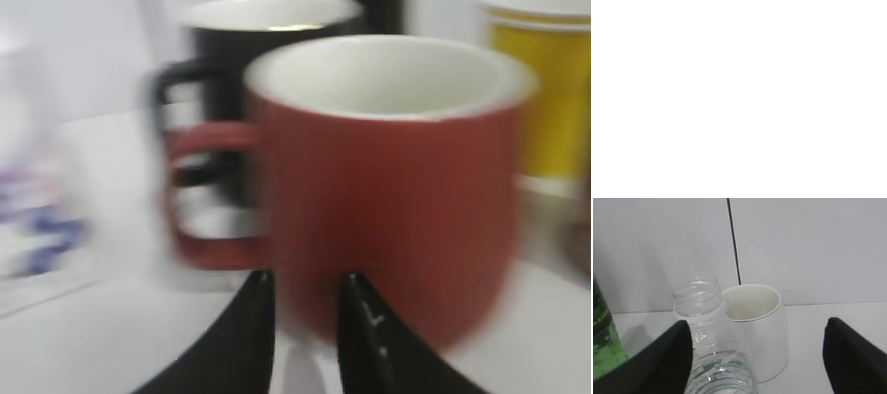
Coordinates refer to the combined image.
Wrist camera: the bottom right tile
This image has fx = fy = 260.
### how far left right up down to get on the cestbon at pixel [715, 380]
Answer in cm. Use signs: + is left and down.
(2.7, 5.0)

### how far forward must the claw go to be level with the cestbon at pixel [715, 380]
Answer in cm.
2.6

